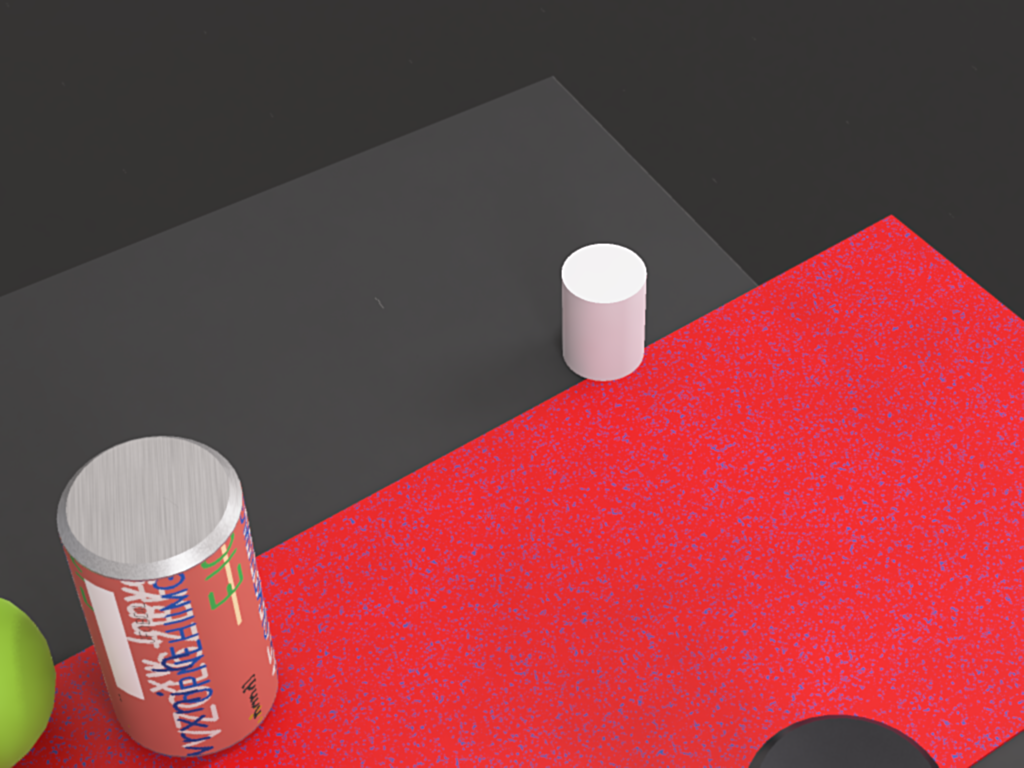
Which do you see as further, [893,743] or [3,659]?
[3,659]

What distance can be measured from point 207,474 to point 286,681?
123mm

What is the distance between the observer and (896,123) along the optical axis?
2.466 m

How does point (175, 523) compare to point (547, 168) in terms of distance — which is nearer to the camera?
point (175, 523)

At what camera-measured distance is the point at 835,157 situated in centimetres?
242.6

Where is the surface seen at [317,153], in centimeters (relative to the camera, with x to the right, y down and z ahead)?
(-24.0, -28.5, 245.7)

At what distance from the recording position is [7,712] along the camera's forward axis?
734 mm

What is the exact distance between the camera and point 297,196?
3.274ft

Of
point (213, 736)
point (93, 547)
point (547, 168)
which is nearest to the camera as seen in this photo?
point (93, 547)

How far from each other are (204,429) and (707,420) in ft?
0.740

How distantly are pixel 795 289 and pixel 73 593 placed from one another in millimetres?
361

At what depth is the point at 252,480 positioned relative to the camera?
0.873m

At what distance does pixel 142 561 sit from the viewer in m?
0.688

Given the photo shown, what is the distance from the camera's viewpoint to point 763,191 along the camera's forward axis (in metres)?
2.388

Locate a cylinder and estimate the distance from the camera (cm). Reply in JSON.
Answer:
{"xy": [603, 311], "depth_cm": 87.2}

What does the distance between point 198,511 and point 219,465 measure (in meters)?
0.022

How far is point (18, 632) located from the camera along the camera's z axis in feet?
2.455

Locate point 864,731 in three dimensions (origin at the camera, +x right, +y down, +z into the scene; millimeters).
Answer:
(112, 111, 634)
